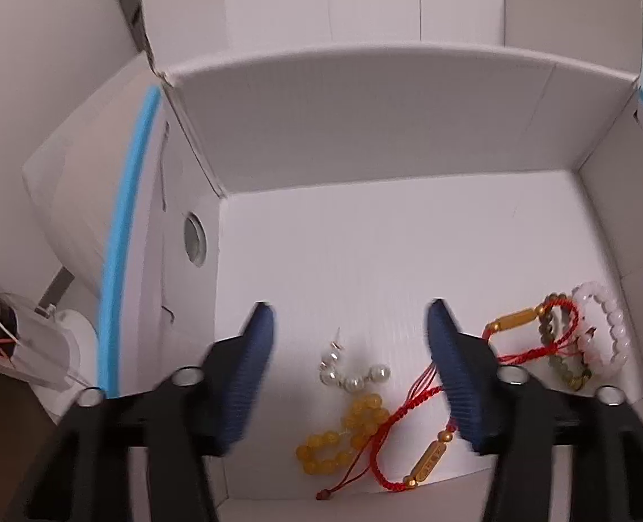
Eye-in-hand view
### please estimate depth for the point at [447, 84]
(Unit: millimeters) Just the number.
176

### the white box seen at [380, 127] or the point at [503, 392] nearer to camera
point at [503, 392]

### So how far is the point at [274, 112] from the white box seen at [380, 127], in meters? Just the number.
0.069

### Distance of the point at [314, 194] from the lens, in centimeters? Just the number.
26.0

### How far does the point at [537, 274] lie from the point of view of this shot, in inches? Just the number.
8.8

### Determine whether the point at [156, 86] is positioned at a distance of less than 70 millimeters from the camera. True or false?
False.

